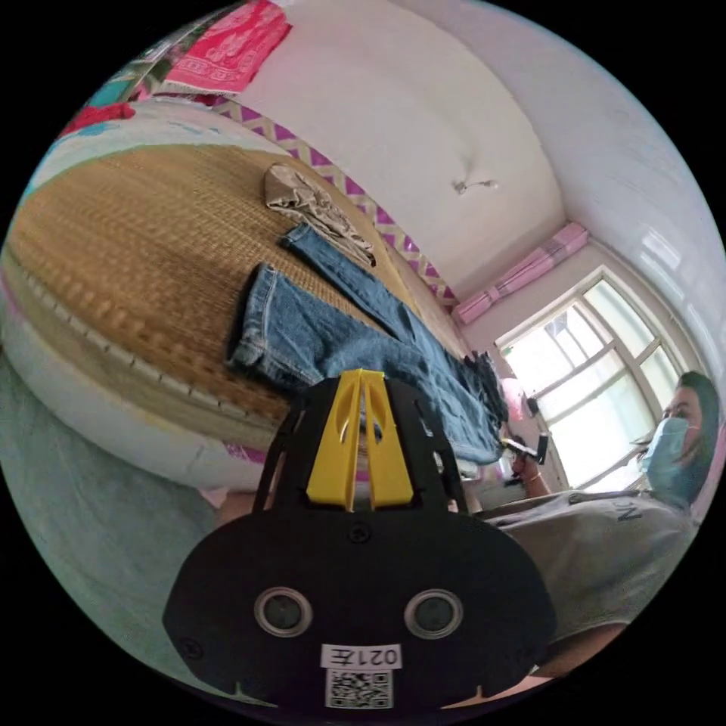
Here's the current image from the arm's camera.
Query: Of the surface at (503, 325) and the surface at (264, 373), which has the smaller depth?
Result: The surface at (264, 373)
Query: Measured from the camera, is the surface at (396, 312) farther than the surface at (240, 235)?
Result: Yes
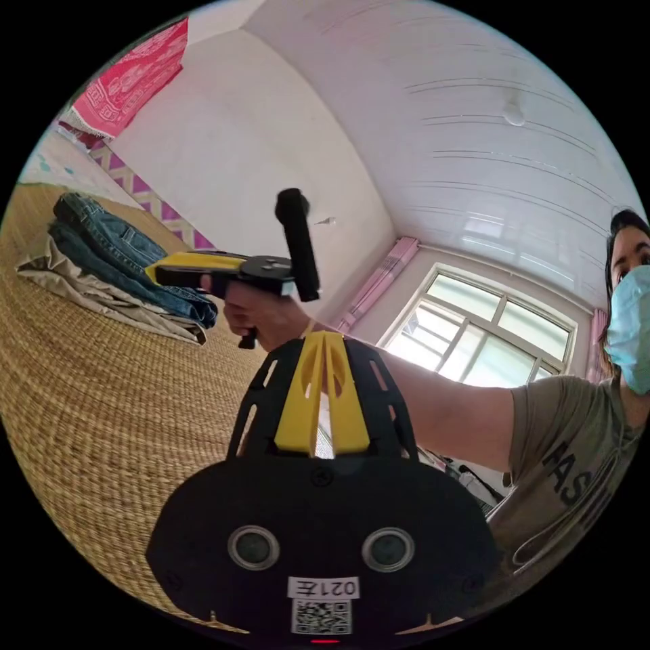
Query: Of the surface at (396, 246) and the surface at (477, 265), which has the smaller depth?
Result: The surface at (477, 265)
Query: Measured from the camera, is the surface at (402, 235) farther than the surface at (395, 319)?
Result: Yes
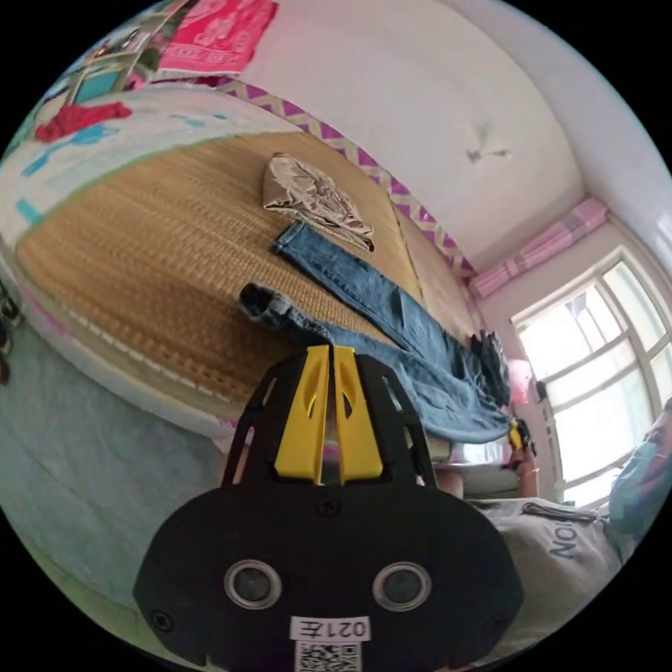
Query: Of the surface at (185, 309) and the surface at (378, 294), which has the smaller depth?
Result: The surface at (185, 309)
Query: Measured from the camera, is the surface at (292, 228) farther than the surface at (410, 273)?
Result: No
